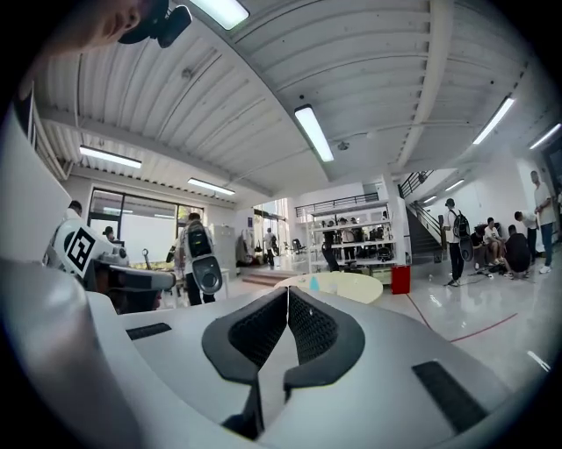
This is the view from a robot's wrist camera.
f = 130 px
Query: Please report the distance between the lens and the table at x=351, y=286. No need to be exact. Tell me briefly.
Result: I'd say 1.1 meters.
Query: Where along the depth axis is the point at x=256, y=132, counting from the camera? No need to be exact. Tell me briefly.
Result: About 1.8 meters from the camera.
Query: When you look at this photo, can you tell me which of the two, the point at x=268, y=197 or the point at x=316, y=174, is positioned farther away from the camera that took it? Tell me briefly.
Result: The point at x=268, y=197 is the more distant one.
Query: Is the point at x=376, y=130 at a shallower depth than the point at x=335, y=153? True or false?
Result: true
Query: What is the distance between the camera and the point at x=288, y=174? No need to be exact. Tell me briefly.
Result: Its depth is about 3.3 meters.
Query: Taking 1.5 meters as the threshold, is the point at x=342, y=171 beyond it from the camera? True or false?
Result: true
Query: Compute the norm of the vector from the table at x=351, y=286 to the point at x=335, y=153. No need to be exact. Tell me briefly.
Result: About 2.5 meters.
